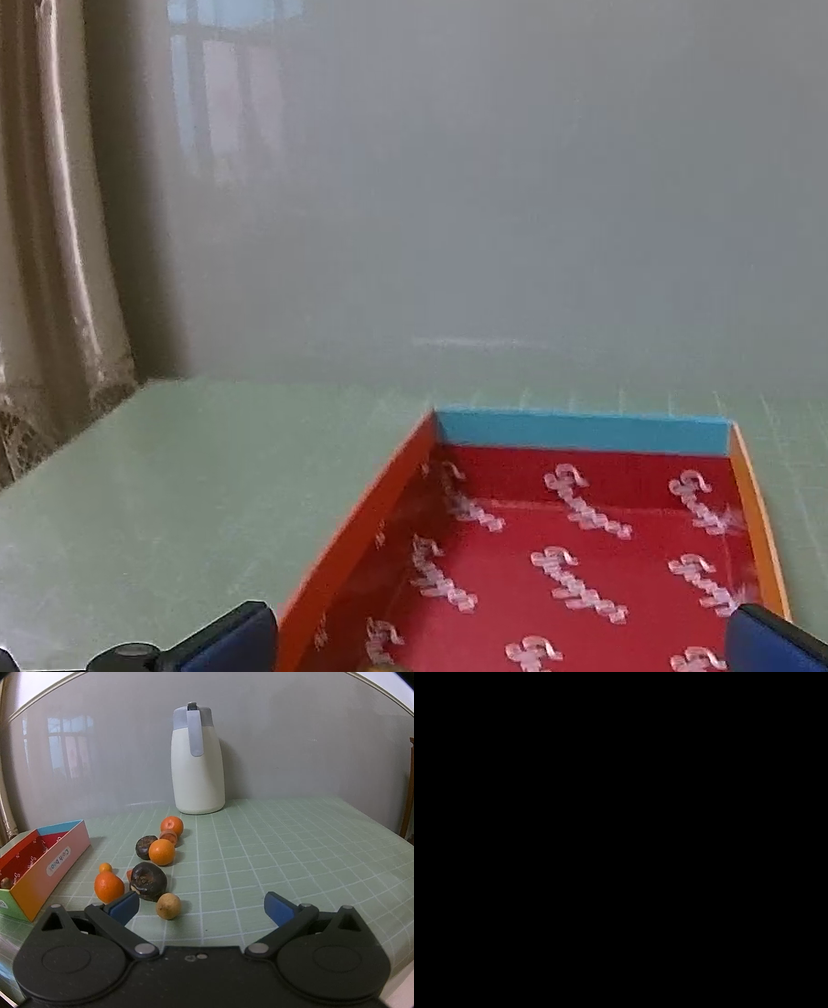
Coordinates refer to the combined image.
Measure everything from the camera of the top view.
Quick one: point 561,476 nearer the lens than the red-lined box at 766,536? no
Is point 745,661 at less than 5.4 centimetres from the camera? no
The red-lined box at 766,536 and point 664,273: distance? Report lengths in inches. 13.2 inches
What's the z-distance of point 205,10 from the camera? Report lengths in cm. 59.1 centimetres
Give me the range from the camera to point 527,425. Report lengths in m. 0.348 metres
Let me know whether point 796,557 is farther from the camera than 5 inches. yes
